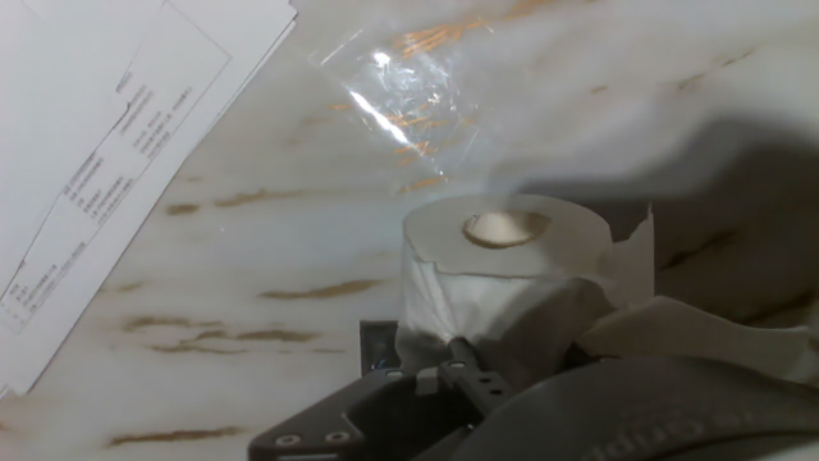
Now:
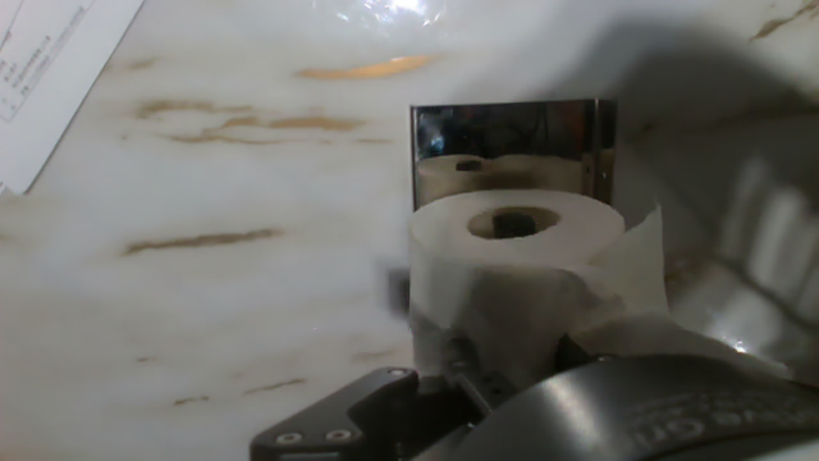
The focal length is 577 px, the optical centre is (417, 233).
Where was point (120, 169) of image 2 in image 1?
[108, 374]
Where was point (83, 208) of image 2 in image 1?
[76, 406]
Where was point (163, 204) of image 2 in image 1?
[143, 404]
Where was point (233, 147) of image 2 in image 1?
[205, 357]
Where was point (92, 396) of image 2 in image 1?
out of view
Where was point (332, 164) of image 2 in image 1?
[290, 372]
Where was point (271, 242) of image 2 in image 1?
[236, 439]
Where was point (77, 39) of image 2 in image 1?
[78, 267]
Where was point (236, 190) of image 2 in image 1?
[206, 393]
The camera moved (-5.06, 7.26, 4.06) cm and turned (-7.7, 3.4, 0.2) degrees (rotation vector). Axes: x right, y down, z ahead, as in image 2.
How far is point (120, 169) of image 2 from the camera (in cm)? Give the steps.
Same point in image 1: (108, 374)
Lens distortion: small
With the camera's turn undone = (108, 374) rotated by (7.7, -3.4, -0.2) degrees = (71, 298)
Disparity in y = 298 - 169 = 129 px
Pixels from centre = 298 - 233 = 65 px
Depth = (focal length × move down - pixels from centre × move ahead) / disparity = (577 × 7.26 - 65 × 4.06) / 129 = (4189.02 - 263.9) / 129 = 3925.12 / 129 = 30.4 cm
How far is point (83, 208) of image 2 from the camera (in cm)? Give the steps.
Same point in image 1: (76, 406)
Lens distortion: small
With the camera's turn undone = (76, 406) rotated by (7.7, -3.4, -0.2) degrees = (40, 330)
Disparity in y = 330 - 208 = 122 px
Pixels from centre = 330 - 233 = 97 px
Depth = (focal length × move down - pixels from centre × move ahead) / disparity = (577 × 7.26 - 97 × 4.06) / 122 = (4189.02 - 393.82) / 122 = 3795.2 / 122 = 31.1 cm
